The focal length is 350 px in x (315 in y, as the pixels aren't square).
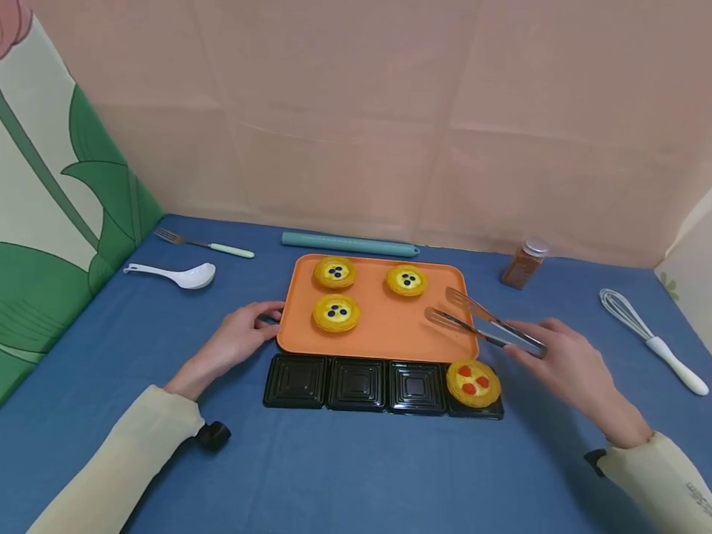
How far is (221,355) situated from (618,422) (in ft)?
1.441

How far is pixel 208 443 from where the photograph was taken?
0.398 meters

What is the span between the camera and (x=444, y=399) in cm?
47.9

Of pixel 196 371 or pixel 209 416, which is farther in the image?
pixel 209 416

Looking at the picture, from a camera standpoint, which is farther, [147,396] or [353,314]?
[353,314]

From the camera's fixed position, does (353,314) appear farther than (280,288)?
No

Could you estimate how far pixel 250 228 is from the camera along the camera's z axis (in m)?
0.714

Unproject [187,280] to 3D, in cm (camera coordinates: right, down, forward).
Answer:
(-27.3, 2.4, 58.4)

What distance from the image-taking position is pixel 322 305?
0.553m

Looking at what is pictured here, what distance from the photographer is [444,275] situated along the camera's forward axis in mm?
630

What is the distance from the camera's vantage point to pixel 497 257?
707 mm

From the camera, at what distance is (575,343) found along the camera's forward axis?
406 mm

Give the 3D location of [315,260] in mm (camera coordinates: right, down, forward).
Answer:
(-70, -12, 626)

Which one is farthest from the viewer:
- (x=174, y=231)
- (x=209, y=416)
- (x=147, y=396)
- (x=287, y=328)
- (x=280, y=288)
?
(x=174, y=231)

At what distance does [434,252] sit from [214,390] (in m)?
0.466

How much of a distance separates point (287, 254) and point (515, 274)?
1.395ft

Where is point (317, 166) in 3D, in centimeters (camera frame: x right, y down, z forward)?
(-6.4, -18.7, 59.1)

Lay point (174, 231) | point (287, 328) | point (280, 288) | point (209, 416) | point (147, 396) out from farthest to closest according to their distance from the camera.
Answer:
point (174, 231)
point (280, 288)
point (287, 328)
point (209, 416)
point (147, 396)

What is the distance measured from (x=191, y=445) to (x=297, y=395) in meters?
0.133

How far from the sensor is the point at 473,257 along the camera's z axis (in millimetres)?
703

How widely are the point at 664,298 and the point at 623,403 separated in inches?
16.71

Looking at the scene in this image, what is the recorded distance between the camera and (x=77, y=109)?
0.501 meters

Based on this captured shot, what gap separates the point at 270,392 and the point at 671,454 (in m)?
0.444
